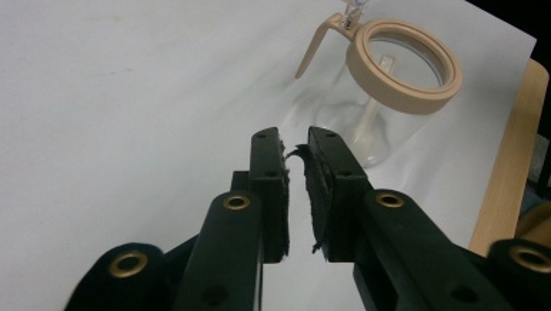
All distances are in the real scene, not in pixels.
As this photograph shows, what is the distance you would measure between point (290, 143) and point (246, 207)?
0.645 ft

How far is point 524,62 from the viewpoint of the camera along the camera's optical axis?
434 mm

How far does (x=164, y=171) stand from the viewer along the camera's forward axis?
0.23 meters

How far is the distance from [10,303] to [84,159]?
0.09m

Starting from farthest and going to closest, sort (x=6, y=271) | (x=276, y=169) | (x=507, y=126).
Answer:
(x=507, y=126) > (x=6, y=271) > (x=276, y=169)

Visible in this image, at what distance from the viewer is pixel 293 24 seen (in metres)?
0.36

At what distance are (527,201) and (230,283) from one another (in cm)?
39.0

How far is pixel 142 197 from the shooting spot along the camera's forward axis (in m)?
0.21

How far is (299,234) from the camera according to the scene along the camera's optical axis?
224 millimetres

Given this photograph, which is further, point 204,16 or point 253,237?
point 204,16

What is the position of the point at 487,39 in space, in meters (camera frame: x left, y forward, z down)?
(-0.303, 0.445, -0.166)

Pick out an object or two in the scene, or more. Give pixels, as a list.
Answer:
- tan rim ring [404, 106]

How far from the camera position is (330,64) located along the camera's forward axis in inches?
13.24

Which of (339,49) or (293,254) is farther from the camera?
(339,49)

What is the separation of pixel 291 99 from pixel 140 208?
0.17 m

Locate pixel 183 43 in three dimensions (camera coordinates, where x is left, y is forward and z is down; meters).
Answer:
(0.089, 0.300, -0.109)

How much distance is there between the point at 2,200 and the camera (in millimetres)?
190

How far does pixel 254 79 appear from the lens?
0.30 metres
